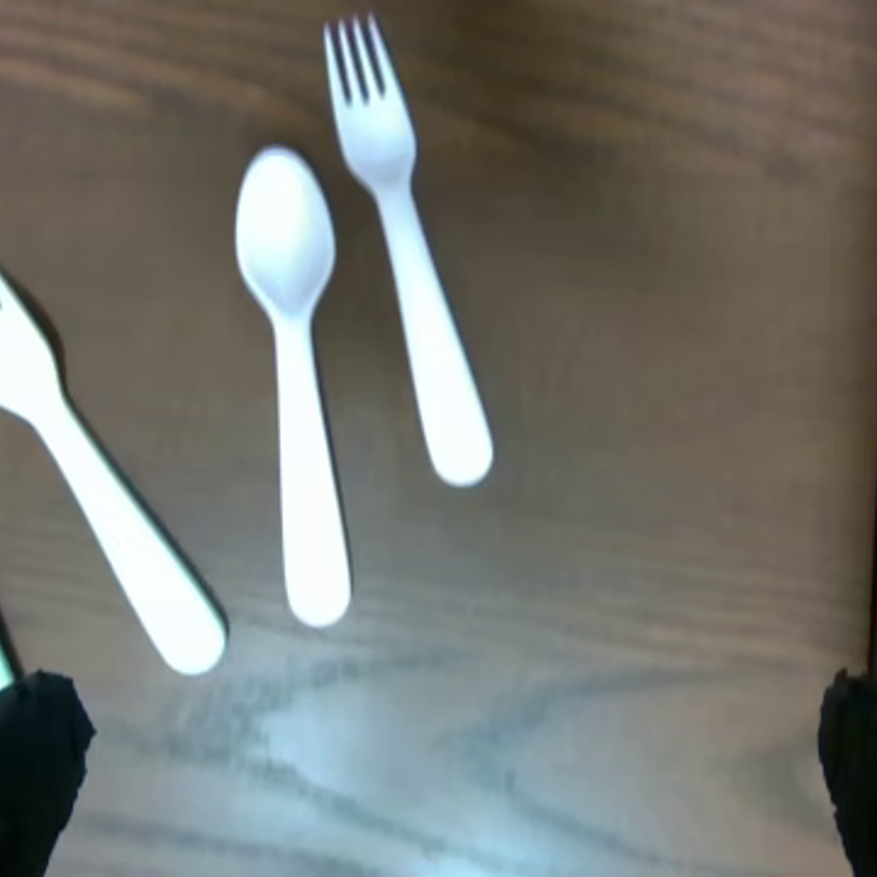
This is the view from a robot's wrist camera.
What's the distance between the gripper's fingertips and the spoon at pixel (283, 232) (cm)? 20.9 cm
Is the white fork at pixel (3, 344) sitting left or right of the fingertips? left
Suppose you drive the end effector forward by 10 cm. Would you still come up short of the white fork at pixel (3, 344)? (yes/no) yes
